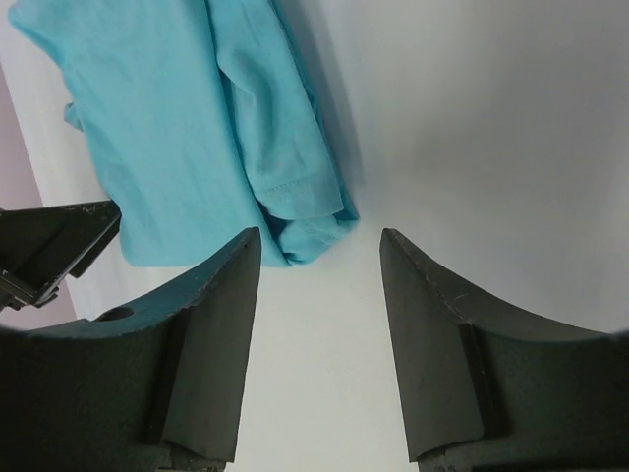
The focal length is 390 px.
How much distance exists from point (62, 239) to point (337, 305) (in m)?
0.204

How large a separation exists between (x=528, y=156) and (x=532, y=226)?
1.07 inches

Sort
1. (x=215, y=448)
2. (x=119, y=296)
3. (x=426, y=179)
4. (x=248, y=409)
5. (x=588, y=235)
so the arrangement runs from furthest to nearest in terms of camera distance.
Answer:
(x=119, y=296) > (x=248, y=409) > (x=426, y=179) > (x=588, y=235) > (x=215, y=448)

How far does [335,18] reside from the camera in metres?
0.192

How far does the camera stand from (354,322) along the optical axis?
21.7cm

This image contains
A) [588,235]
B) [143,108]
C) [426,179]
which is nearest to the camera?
[588,235]

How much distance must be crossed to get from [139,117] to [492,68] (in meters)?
0.201

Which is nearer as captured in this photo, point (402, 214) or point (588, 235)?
point (588, 235)

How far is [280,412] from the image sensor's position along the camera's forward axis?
27.6 centimetres

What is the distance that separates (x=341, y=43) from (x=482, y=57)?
7.0 centimetres

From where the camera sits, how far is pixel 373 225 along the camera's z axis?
0.648 ft

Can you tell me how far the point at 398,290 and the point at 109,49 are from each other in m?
0.228

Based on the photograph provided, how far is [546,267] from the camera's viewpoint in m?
0.149

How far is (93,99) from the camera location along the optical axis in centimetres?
26.7

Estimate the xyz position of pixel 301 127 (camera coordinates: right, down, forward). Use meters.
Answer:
(-0.007, -0.044, 0.171)

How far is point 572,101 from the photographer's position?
0.136 meters

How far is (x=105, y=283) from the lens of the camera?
1.541 feet

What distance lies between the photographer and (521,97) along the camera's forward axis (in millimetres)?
146

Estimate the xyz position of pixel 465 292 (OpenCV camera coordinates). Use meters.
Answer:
(0.035, 0.016, 0.090)

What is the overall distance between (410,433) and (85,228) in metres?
0.268

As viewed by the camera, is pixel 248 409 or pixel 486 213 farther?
pixel 248 409

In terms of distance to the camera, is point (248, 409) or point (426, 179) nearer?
point (426, 179)

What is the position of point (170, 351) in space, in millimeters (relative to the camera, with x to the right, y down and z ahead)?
(-27, 23, 70)
